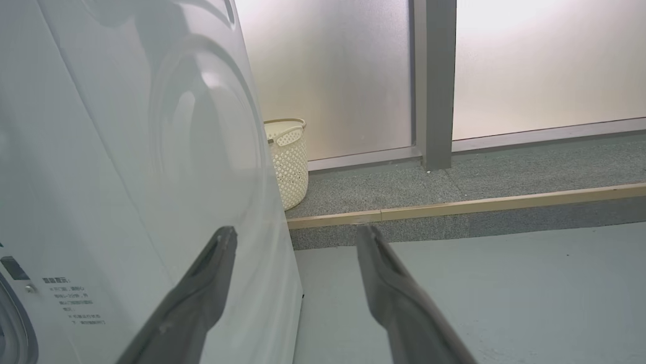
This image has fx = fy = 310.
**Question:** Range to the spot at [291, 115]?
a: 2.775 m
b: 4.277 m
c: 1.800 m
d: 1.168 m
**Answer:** d: 1.168 m

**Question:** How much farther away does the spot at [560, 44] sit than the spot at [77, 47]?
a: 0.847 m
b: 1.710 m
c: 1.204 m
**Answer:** a: 0.847 m

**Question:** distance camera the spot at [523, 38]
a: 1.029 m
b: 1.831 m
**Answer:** a: 1.029 m

